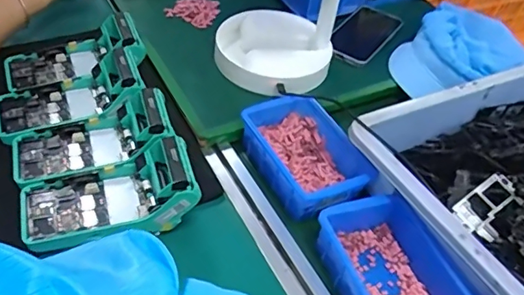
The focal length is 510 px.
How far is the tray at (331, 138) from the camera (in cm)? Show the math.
Opposite edges: (268, 100), (339, 203)
Real size ≈ 14.5 cm
Size in the image = √((339 − 268)² + (203 − 100)²) = 125 px
Distance from the camera = focal length × real size / size in the image = 510 × 14.5 / 125 = 59.2 cm
